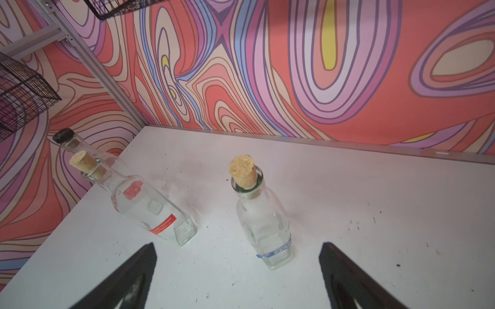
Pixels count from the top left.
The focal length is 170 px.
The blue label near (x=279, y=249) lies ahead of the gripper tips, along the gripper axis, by 100 millimeters.
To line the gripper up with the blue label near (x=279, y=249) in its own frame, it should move 56 millimeters right and 134 millimeters down.
